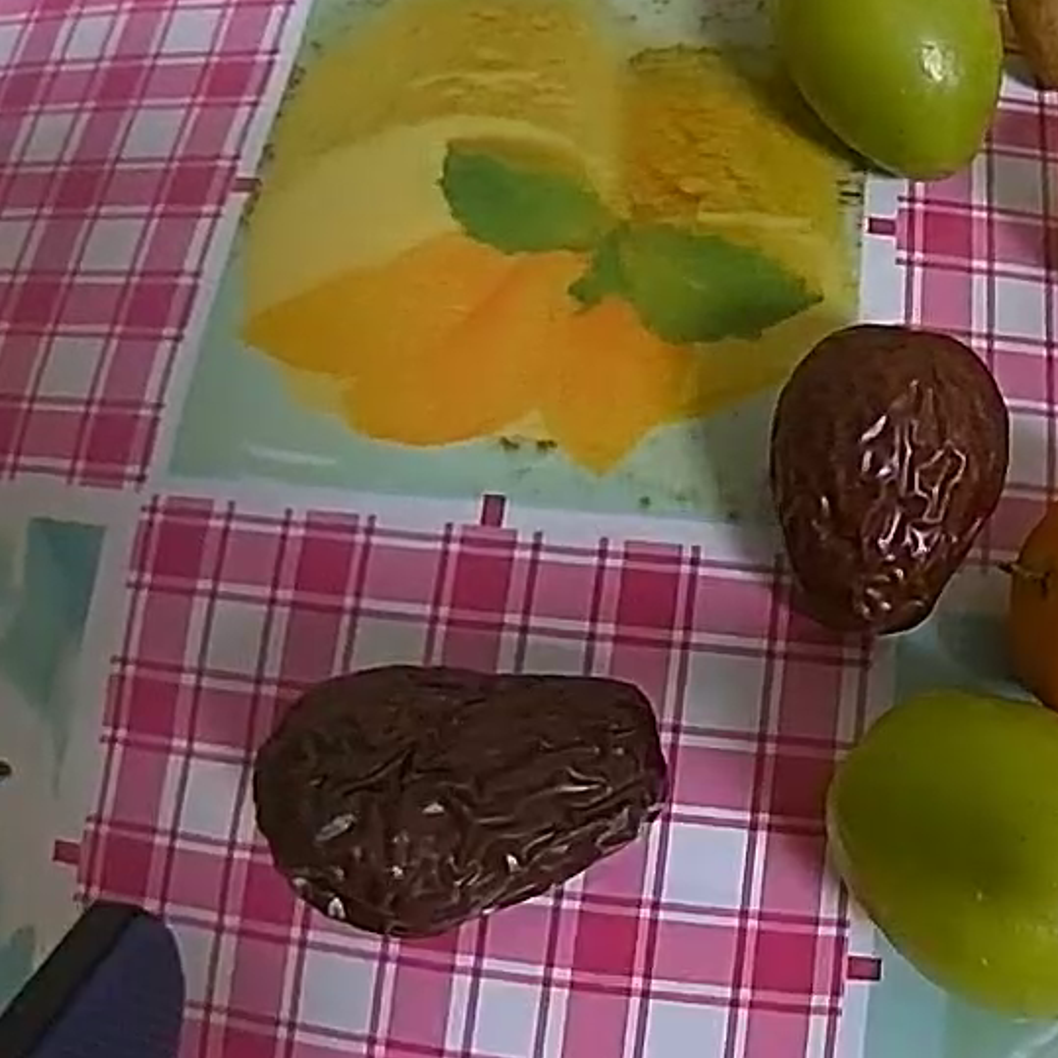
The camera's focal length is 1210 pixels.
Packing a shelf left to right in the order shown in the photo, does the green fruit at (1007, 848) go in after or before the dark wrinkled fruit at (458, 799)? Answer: after
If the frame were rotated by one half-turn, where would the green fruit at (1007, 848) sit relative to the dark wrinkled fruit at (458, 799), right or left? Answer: left
